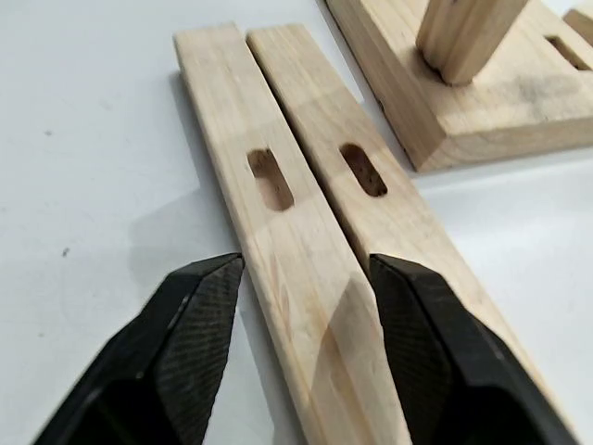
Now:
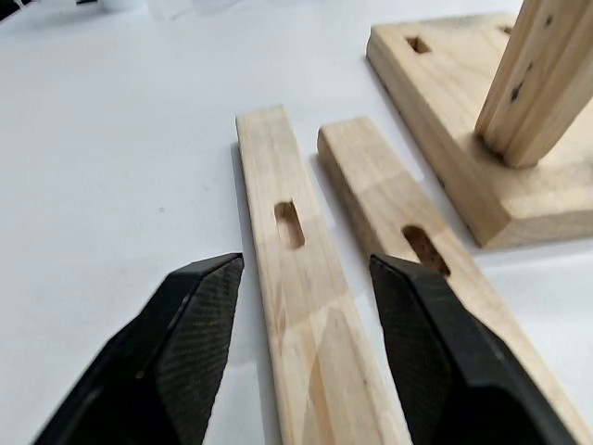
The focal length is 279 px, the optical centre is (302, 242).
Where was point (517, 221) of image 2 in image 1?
[451, 137]
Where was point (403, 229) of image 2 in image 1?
[341, 148]
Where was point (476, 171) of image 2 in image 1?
[415, 86]
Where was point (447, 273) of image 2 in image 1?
[384, 192]
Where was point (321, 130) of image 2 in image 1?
[249, 34]
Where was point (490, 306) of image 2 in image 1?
[423, 220]
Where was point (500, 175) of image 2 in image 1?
[438, 92]
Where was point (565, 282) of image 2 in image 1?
[489, 200]
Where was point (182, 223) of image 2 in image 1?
[76, 148]
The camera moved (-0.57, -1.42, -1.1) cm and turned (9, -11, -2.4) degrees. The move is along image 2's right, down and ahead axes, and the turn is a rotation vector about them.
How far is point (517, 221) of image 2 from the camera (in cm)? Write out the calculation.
Same point in image 1: (451, 137)
Lens distortion: small
With the camera's turn undone = (451, 137) rotated by (-9, 11, 2.4) degrees = (523, 182)
Disparity in y = 182 - 221 = -39 px
Pixels from centre = 182 - 242 = -60 px
Depth = (focal length · move down - pixels from centre · move ahead) / disparity = (279 · (-1.42) - (-60) · (-1.1)) / (-39) = (-396.18 - 66) / (-39) = -462.18 / (-39) = 11.9 cm
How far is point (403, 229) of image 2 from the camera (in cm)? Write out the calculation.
Same point in image 1: (341, 148)
Lens distortion: small
With the camera's turn undone = (341, 148) rotated by (-9, 11, 2.4) degrees = (398, 194)
Disparity in y = 194 - 229 = -35 px
Pixels from centre = 194 - 242 = -48 px
Depth = (focal length · move down - pixels from centre · move ahead) / disparity = (279 · (-1.42) - (-48) · (-1.1)) / (-35) = (-396.18 - 52.8) / (-35) = -448.98 / (-35) = 12.8 cm
